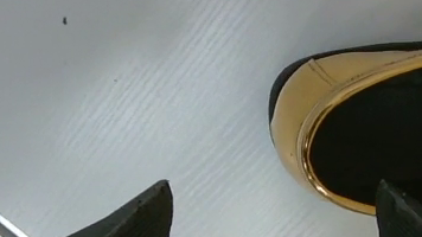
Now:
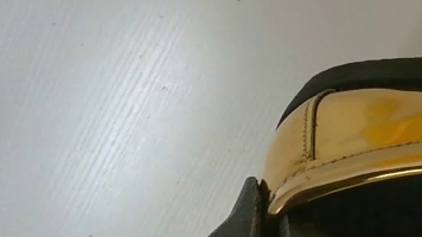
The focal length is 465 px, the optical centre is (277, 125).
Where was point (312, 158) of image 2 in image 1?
moved
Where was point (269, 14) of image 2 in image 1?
out of view
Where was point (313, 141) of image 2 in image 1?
moved
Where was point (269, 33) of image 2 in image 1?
out of view
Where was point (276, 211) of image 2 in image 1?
on the gripper
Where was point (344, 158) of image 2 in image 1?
moved
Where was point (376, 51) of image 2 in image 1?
out of view
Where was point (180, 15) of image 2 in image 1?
out of view
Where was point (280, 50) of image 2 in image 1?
out of view
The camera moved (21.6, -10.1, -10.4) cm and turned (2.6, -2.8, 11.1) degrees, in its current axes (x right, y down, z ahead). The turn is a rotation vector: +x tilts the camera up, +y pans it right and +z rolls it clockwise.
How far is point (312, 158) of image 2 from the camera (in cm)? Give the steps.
Match in image 1: it moved, so can't triangulate
Depth by eye ≈ 12.5 cm
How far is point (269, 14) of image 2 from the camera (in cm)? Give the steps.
Match in image 1: out of view, so can't triangulate
Depth by eye ≈ 33.8 cm
